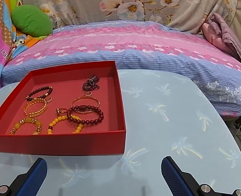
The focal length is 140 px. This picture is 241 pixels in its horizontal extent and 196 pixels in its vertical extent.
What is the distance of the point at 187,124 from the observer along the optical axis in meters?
0.242

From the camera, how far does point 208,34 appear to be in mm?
904

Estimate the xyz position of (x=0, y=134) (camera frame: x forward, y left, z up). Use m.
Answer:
(0.196, 0.232, -0.061)

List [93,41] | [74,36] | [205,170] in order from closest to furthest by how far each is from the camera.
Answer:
1. [205,170]
2. [93,41]
3. [74,36]

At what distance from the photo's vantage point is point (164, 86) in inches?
13.64

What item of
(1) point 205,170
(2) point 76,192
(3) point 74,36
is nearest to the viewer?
(2) point 76,192

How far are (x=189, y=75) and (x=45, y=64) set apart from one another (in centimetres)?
49.9

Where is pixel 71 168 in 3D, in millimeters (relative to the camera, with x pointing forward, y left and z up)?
(169, 67, -97)

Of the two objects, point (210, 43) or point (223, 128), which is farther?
point (210, 43)

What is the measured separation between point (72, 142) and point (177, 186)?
134mm

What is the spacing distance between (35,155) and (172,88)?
0.328 metres

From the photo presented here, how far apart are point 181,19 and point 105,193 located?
1269mm

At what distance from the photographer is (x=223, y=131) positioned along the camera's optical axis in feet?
0.745

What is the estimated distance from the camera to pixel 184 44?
0.675 meters

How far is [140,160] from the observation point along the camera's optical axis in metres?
0.185

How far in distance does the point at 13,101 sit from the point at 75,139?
21.3 centimetres

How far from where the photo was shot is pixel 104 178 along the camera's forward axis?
16.0cm

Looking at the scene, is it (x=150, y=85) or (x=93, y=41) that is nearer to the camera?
(x=150, y=85)

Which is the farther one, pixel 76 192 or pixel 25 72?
pixel 25 72

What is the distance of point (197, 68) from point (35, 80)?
20.70 inches

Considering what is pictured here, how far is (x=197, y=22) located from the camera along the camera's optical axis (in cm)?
93.2

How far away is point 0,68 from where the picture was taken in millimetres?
411

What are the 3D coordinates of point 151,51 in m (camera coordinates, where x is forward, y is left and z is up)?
(0.488, -0.112, 0.169)
